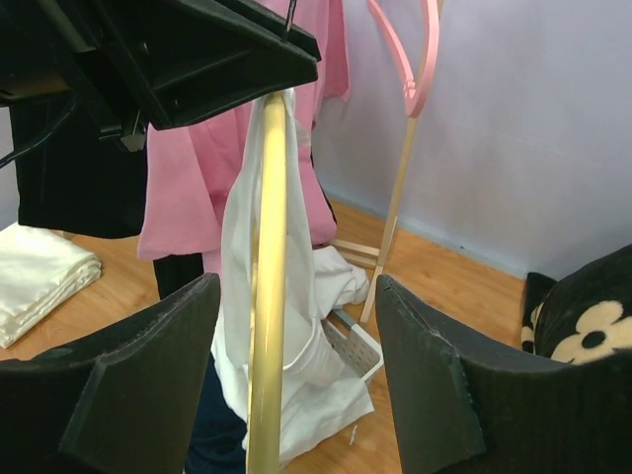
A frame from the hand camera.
Q1. Give the 3D distance separating pixel (436, 411) and pixel (537, 264). Use a full sentence.
A1. The Euclidean distance from pixel (436, 411) to pixel (537, 264) measures 74.4 centimetres.

Q2. In this image, which is closer: pixel (537, 264) or pixel (28, 72)? Use a full sentence.
A2. For pixel (537, 264) versus pixel (28, 72), closer to the camera is pixel (28, 72).

Q3. Looking at this photo, would you say pixel (309, 154) is nearer to the camera than pixel (46, 28)? Return a boolean.
A3. False

Q4. Quick one: pixel (523, 182) nearer the lens than pixel (206, 102)? Return a boolean.
A4. False

Q5. So how far away from us is pixel (436, 411) in this picture? Use a full sentence.
A5. The camera is separated from pixel (436, 411) by 7.8 centimetres.

Q6. So how far is pixel (309, 154) from pixel (28, 72)? Use a full sentence.
A6. Going straight from pixel (309, 154) to pixel (28, 72) covers 50.6 centimetres.

Q7. What's the distance between pixel (523, 182) and pixel (46, 28)? Use a full sentence.
A7. The estimated distance from pixel (46, 28) to pixel (523, 182) is 67.3 centimetres.

